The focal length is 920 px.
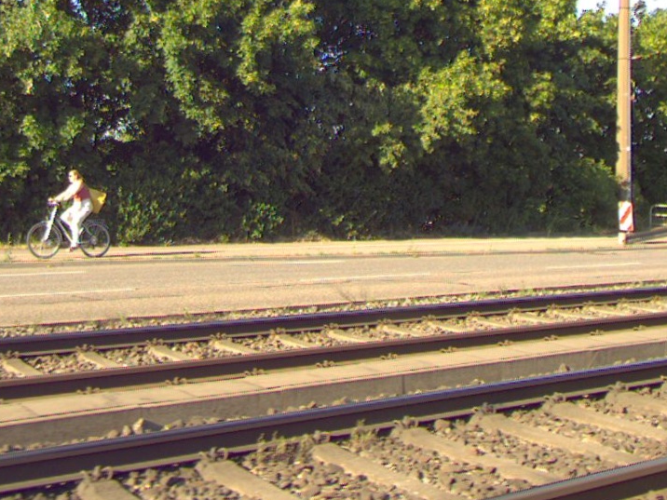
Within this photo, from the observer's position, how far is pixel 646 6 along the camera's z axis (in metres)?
39.8

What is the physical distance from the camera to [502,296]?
10945 mm

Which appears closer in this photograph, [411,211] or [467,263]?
[467,263]

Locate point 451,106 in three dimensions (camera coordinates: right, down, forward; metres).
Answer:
(3.14, -3.76, 25.67)

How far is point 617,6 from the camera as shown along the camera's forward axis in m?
34.2

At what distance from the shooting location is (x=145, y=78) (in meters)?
21.6

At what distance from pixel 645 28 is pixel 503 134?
11.3 m

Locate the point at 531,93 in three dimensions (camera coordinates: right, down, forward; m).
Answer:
(6.43, -5.01, 31.69)

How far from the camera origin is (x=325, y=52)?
3056cm

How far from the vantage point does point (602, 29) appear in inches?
1374

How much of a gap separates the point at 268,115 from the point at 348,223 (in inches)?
145

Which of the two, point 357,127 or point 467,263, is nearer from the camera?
point 467,263

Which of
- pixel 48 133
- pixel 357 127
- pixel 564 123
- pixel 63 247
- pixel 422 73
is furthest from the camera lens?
pixel 564 123

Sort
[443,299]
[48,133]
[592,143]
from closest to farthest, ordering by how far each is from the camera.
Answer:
[443,299] < [48,133] < [592,143]

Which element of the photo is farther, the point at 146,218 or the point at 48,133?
the point at 146,218

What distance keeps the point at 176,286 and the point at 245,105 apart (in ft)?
40.1

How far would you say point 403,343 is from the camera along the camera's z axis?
7.85 metres

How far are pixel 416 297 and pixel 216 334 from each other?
3516mm

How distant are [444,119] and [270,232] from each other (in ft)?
18.9

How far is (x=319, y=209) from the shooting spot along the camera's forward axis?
2554 centimetres

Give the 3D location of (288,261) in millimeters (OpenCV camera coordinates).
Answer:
(-917, 207, 18328)

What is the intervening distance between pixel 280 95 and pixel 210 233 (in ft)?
13.6

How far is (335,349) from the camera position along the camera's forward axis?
24.3ft
